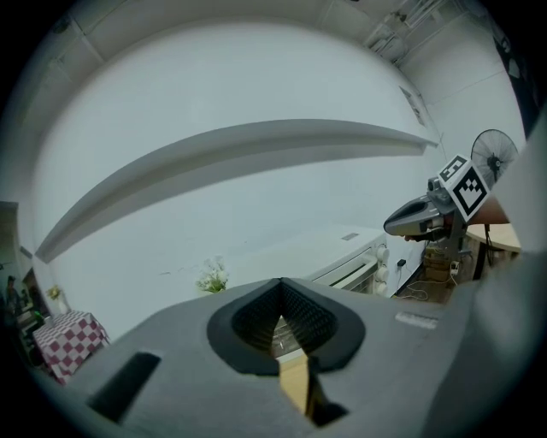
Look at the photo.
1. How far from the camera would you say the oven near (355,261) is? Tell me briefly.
From where the picture was taken, the oven near (355,261) is about 25.8 cm away.
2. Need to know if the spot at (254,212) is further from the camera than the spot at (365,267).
Yes
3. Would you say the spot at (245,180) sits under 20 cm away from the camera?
No
